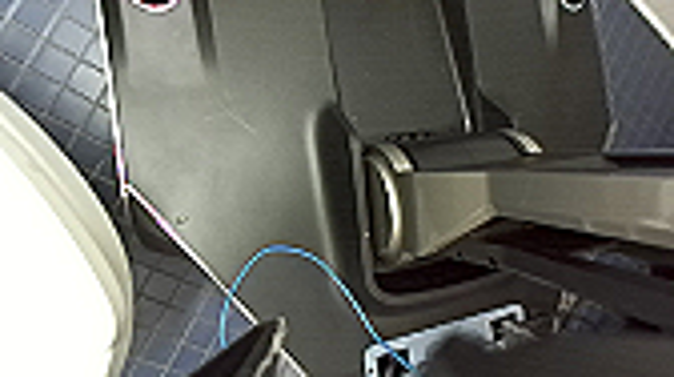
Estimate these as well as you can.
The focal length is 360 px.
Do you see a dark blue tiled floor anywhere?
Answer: Yes.
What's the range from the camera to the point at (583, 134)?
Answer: 50.3cm.
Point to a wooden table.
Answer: No wooden table in this image.
